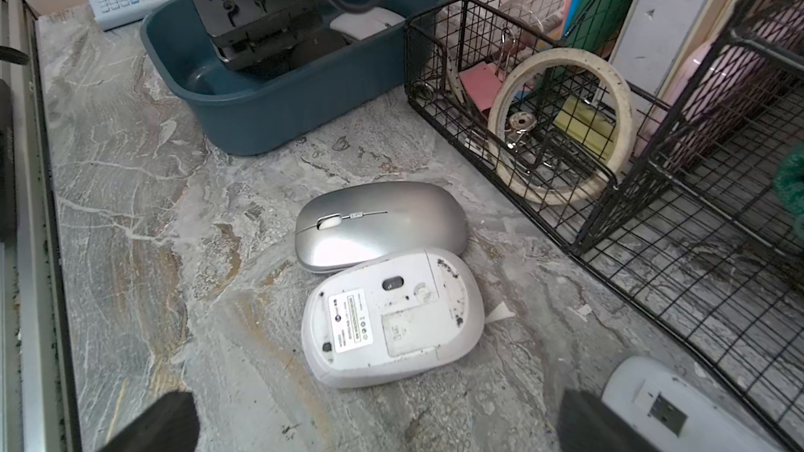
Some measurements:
(1) How far off is the white mouse near <393, 317> from the hand's fingertips (cm)? Tell me briefly.
Solution: Estimated at 11.4 cm.
